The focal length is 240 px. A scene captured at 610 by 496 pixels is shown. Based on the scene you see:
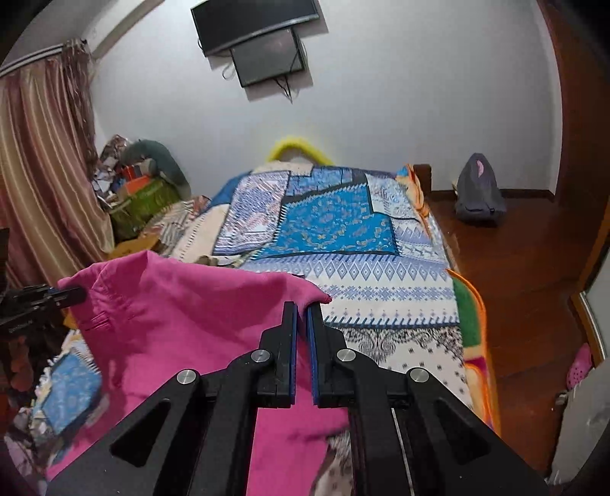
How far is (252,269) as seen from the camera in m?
0.38

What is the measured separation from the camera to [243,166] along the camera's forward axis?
5.046ft

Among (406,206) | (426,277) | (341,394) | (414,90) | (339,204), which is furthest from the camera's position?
(414,90)

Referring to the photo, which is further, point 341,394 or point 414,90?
point 414,90

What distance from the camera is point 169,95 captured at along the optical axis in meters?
1.23

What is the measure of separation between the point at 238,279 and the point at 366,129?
140.5 cm

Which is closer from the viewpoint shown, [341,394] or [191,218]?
[341,394]

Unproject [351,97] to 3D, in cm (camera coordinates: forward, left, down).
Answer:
(112.6, -30.7, -90.1)

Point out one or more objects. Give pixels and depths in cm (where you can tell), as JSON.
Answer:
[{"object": "dark wall-mounted television", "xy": [262, 34]}, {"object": "grey backpack", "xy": [478, 194], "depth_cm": 102.1}]

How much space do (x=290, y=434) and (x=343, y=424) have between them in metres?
0.06

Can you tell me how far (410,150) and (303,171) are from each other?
954 millimetres

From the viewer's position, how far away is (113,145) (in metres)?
1.42

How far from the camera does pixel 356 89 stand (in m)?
1.09

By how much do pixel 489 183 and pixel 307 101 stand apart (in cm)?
118.6

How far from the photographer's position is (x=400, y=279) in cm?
31.3

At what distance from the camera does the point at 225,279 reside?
150 millimetres

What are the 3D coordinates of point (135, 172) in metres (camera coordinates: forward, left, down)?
(1.392, 1.232, -0.604)

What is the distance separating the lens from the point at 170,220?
1.02 m
